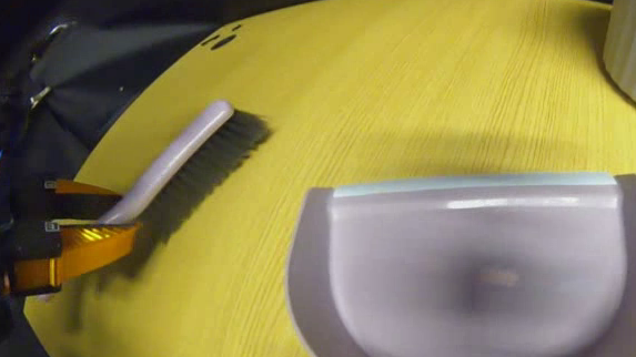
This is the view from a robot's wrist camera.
Question: I want to know how far point <280, 235> is from the camera.
Answer: 23.7 centimetres.

Question: How far apart are point <235, 277> and point <420, 106> in real space, point to point?
Answer: 19.1 centimetres.

Question: Could you figure out which of point <304, 98> and point <235, 277> is farther away?
Answer: Point <304, 98>.

Question: the depth at point <534, 133>?
Answer: 20.9 centimetres.

Question: I want to know how far point <304, 98> is from point <534, 133>.
Answer: 20.5 centimetres.

Question: From this vantage point, how far off is point <420, 106>?
Answer: 26.5 centimetres.

